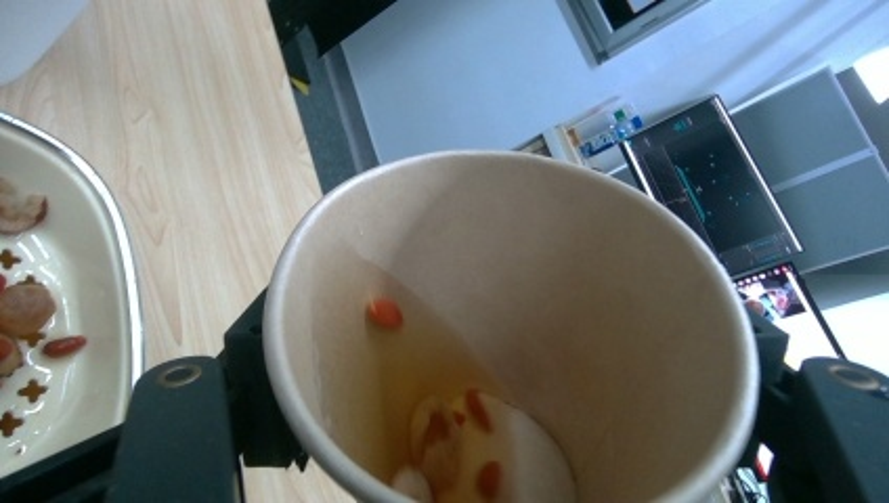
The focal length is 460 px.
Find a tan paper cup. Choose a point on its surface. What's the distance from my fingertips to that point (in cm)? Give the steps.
Where the fingertips would meet: at (479, 278), depth ~ 11.2 cm
Tan paper cup: at (560, 288), depth ~ 10.9 cm
Ahead = object depth - fingertip depth = 10.9 - 11.2 = -0.3 cm
Right of the fingertips ~ 1.9 cm
Down from the fingertips ~ 0.2 cm
Distance = sqrt(ahead**2 + right**2 + down**2) = sqrt((-0.3)**2 + 1.9**2 + 0.2**2) = 1.9 cm
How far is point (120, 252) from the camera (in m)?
0.16
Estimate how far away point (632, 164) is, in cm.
167.2
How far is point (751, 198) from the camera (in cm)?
149.9
